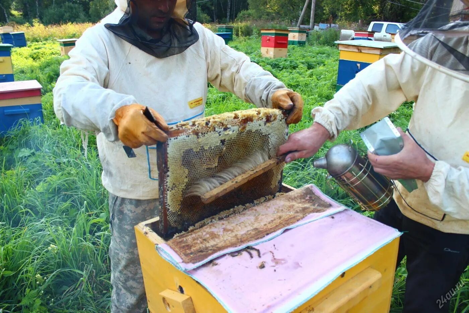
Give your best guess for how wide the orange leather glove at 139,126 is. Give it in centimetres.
11.4

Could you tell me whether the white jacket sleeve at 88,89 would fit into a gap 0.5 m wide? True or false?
true

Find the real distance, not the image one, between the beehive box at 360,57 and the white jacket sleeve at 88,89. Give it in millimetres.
3353

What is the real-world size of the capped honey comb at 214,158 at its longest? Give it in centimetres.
46.2

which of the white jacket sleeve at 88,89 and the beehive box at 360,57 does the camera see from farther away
beehive box

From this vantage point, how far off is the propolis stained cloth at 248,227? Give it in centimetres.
144.6

